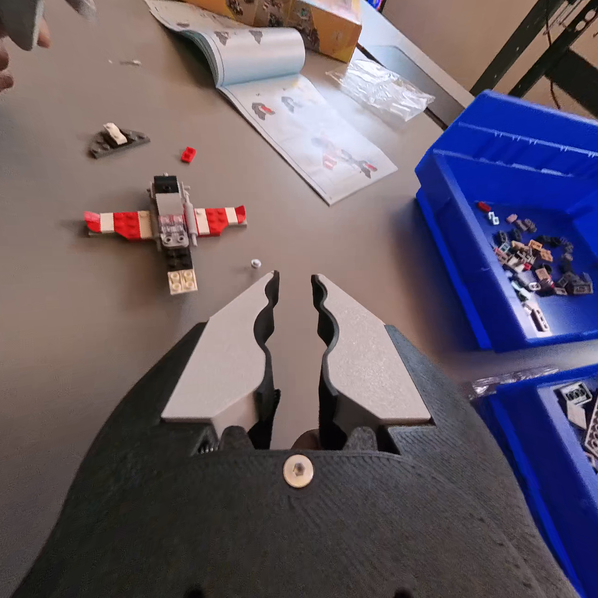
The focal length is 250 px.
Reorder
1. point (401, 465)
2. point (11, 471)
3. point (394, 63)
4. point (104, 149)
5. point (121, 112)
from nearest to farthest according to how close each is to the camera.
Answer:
point (401, 465) → point (11, 471) → point (104, 149) → point (121, 112) → point (394, 63)

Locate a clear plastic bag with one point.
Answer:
(378, 87)

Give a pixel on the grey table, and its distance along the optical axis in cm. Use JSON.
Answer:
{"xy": [97, 323], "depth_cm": 15.9}

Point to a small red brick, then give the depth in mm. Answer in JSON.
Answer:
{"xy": [188, 154], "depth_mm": 230}

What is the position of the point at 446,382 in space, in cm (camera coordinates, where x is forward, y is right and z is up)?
(7.5, 4.4, -2.5)

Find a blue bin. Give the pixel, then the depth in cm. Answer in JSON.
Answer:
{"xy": [453, 226], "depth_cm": 22.7}

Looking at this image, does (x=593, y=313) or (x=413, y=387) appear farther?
(x=593, y=313)

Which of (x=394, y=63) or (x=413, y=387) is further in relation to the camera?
(x=394, y=63)

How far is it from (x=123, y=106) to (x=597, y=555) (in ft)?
1.54

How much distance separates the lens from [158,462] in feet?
0.18

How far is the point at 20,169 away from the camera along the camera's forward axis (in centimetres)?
18.8

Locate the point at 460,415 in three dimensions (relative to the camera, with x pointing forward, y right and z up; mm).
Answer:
(66, 43, -31)

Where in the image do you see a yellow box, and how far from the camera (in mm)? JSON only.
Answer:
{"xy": [291, 19], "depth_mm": 357}

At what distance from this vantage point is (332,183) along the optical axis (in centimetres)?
27.0

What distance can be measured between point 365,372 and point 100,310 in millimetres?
172

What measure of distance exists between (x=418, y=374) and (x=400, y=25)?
3326 mm

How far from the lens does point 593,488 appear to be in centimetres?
13.6

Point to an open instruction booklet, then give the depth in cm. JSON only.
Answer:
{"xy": [307, 129], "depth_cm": 29.9}

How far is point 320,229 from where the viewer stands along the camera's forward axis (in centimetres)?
23.9

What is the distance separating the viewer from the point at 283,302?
197 mm

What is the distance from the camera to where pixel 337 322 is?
97 mm

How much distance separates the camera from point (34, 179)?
0.615ft

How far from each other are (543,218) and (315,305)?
1.325 feet
